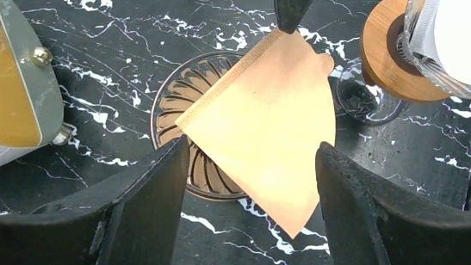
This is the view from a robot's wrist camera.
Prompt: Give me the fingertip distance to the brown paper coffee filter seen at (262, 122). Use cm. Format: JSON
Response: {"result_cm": 8.9}

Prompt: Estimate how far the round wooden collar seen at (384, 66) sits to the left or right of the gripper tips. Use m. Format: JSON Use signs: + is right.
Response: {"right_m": 0.108}

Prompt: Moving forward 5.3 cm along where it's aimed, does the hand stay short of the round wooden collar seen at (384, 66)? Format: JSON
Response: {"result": true}

